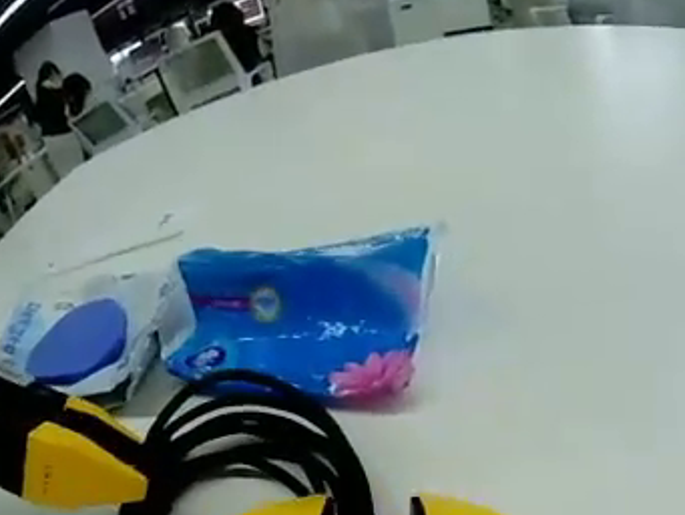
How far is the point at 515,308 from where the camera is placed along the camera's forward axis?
18.0 centimetres

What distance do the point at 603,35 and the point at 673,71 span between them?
0.263 meters

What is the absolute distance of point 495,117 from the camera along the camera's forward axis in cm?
35.8

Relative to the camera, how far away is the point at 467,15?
4235 millimetres

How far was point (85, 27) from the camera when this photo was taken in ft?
14.135

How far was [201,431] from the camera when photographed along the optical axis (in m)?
0.158

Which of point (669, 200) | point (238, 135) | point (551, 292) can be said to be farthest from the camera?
point (238, 135)

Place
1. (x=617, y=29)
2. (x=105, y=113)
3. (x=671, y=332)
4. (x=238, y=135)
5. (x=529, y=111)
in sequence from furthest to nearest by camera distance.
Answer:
(x=105, y=113), (x=617, y=29), (x=238, y=135), (x=529, y=111), (x=671, y=332)

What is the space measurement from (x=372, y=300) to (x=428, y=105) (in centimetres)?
31.1

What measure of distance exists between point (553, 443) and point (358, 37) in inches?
57.31

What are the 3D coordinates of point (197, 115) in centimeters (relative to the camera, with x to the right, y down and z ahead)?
(-30.5, -30.4, 83.1)

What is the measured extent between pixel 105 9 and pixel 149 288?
12.196 ft

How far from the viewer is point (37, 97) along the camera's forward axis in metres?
2.719

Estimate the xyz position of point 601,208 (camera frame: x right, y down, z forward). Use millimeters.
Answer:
(151, -33, 216)

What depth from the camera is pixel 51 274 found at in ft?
1.373

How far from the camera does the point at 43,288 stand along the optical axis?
15.52 inches

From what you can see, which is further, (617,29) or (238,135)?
(617,29)

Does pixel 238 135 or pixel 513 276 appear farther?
pixel 238 135

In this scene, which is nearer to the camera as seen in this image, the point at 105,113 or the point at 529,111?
the point at 529,111

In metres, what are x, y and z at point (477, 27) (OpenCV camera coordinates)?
(1.534, -2.774, 4.340)

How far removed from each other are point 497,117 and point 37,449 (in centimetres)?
39.9

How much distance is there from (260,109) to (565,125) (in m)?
0.483

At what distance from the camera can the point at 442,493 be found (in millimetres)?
125
